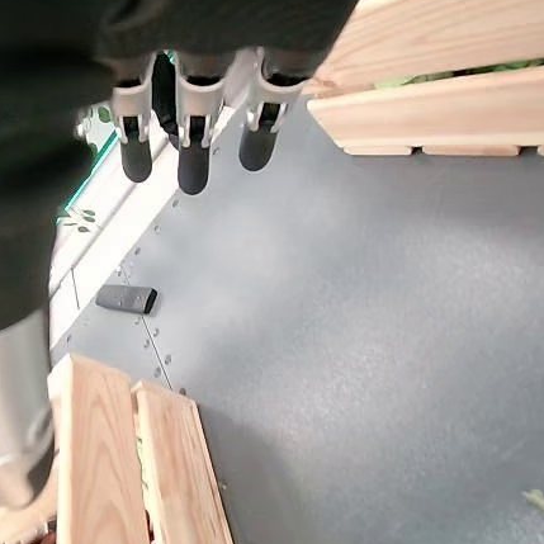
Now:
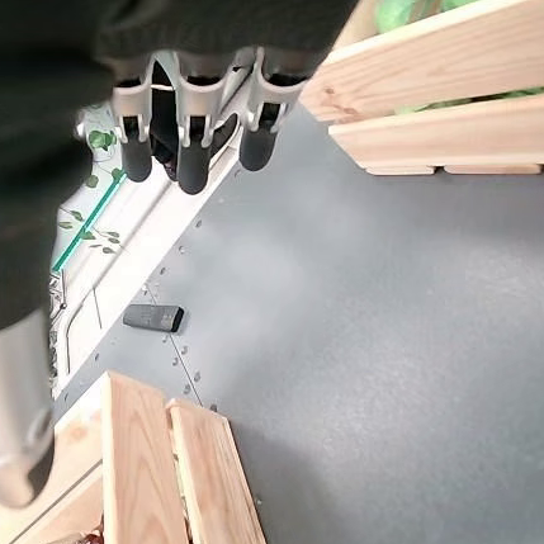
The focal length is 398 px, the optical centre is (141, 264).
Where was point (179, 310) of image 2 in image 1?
[152, 291]
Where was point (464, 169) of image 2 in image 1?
[443, 150]
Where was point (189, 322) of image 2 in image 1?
[162, 304]
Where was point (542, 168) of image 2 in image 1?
[520, 149]
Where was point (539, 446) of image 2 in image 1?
[505, 436]
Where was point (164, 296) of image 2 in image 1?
[137, 277]
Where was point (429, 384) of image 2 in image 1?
[396, 370]
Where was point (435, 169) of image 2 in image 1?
[413, 149]
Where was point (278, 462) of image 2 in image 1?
[244, 446]
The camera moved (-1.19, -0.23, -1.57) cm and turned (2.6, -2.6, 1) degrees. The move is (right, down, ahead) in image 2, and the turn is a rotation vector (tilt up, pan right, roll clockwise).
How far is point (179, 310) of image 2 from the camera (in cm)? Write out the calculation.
In image 1: (152, 291)
Lens distortion: small
Without the rotation = (152, 291) rotated by (-2.6, 2.6, -1) degrees = (171, 309)
Disparity in x = 171 - 179 = -8 px, too small to triangulate
Depth ≈ 52.7 cm
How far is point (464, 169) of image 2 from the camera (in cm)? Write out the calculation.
In image 1: (443, 150)
Lens distortion: small
Without the rotation = (443, 150) rotated by (-2.6, 2.6, -1) degrees = (466, 160)
Disparity in y = 160 - 169 = -9 px, too small to triangulate
Depth ≈ 29.2 cm
